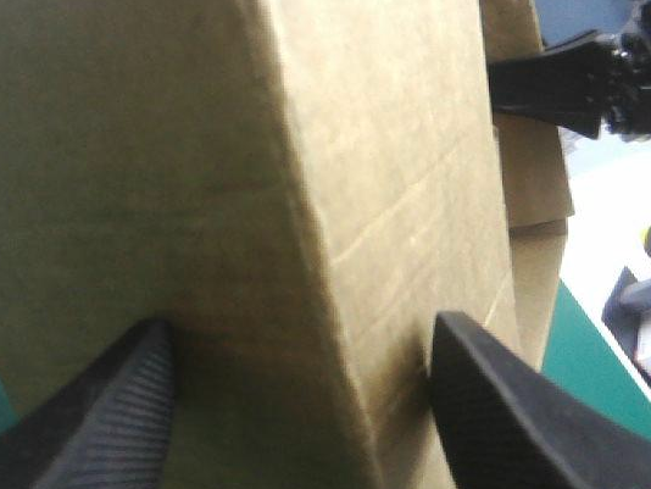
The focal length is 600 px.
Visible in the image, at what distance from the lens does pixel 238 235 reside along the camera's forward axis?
10.0 centimetres

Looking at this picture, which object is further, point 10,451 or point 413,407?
point 413,407

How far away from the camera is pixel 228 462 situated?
12.8cm

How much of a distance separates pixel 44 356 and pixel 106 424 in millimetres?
75

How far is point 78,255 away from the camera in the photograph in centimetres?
12.5

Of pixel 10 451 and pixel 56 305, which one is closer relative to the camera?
pixel 10 451

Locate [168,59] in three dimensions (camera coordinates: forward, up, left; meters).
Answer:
(0.091, 0.029, 0.024)

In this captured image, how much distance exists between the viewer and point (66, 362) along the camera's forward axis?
0.14 m

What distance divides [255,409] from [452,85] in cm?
10.8

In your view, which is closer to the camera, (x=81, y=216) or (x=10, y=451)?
(x=10, y=451)

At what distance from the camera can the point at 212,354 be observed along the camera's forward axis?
115 millimetres

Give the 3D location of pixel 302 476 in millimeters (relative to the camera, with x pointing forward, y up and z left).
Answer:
(117, -43, 4)

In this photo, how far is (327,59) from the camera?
98 millimetres

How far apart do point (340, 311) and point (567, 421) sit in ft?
0.12

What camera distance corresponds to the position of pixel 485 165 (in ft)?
0.69

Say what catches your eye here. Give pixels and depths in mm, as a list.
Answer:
- board (277, 181): 91 mm

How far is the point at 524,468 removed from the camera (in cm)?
8.0
